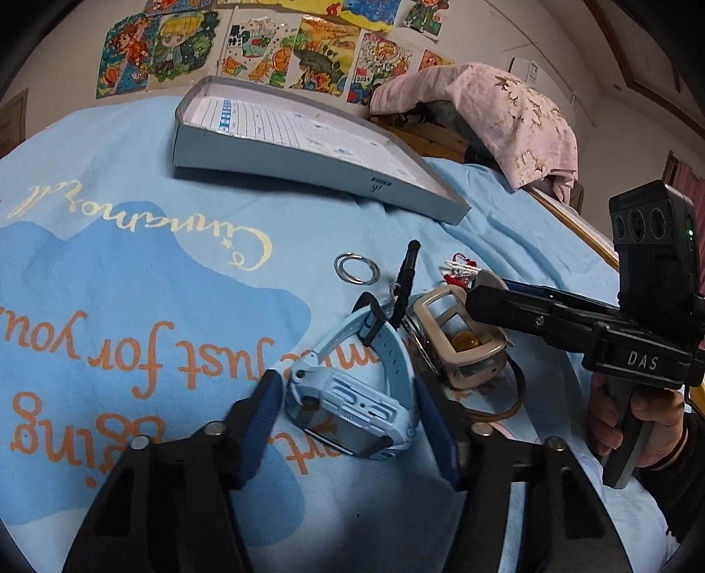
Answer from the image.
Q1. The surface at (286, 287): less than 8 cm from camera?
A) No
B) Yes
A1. A)

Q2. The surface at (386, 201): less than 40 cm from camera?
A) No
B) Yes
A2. B)

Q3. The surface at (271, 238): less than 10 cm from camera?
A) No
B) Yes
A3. A)

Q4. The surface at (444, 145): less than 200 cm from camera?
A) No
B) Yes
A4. B)

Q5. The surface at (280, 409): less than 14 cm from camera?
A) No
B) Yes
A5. B)

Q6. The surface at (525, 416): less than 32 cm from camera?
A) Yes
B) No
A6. A)

